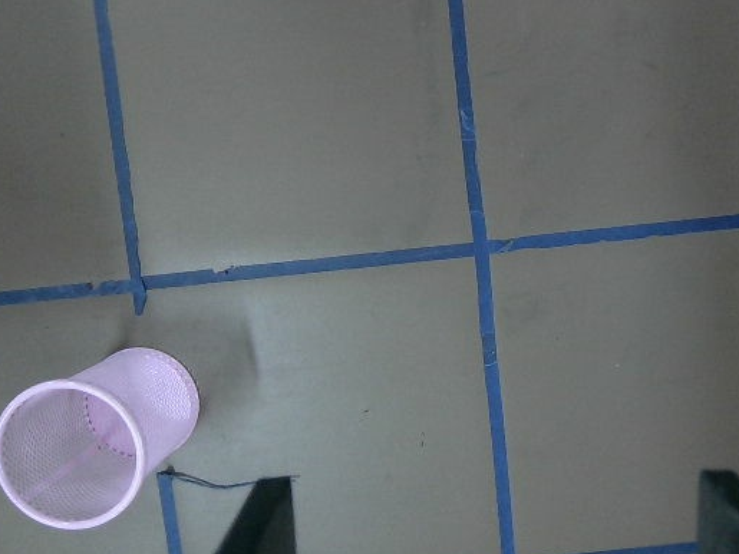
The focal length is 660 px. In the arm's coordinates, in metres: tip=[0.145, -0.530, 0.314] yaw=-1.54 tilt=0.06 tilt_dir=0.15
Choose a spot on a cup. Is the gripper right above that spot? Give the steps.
Cup: at (81, 434)
Spot straight below the gripper: (464, 314)
Gap right in the image ≈ -0.263 m
Gap up in the image ≈ -0.074 m
Image right, in the arm's axes = (cos(yaw), sin(yaw)) = (cos(-1.54), sin(-1.54)) = (0.031, -1.000)
Image up, in the arm's axes = (-sin(yaw), cos(yaw)) = (1.000, 0.031)
Move = gap right × image right + gap up × image up = -0.263 × (0.031, -1.000) + (-0.074) × (1.000, 0.031) = (-0.082, 0.261) m
New position = tip + move = (0.145, -0.530) + (-0.082, 0.261) = (0.063, -0.269) m
Distance to move = √((-0.082)² + 0.261²) = 0.274 m
Lined up (within 0.02 m)? 0.274 ≥ 0.02, so no
